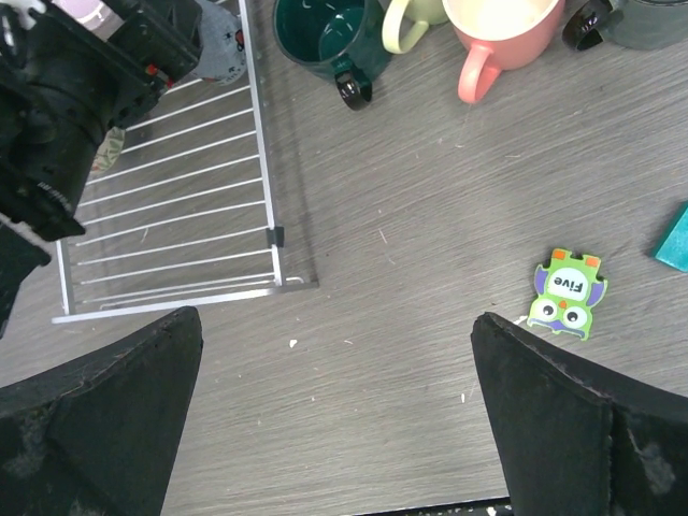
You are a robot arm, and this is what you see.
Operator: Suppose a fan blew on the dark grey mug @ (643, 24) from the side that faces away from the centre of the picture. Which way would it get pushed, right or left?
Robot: left
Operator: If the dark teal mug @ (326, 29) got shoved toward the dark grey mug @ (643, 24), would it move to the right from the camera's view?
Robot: yes
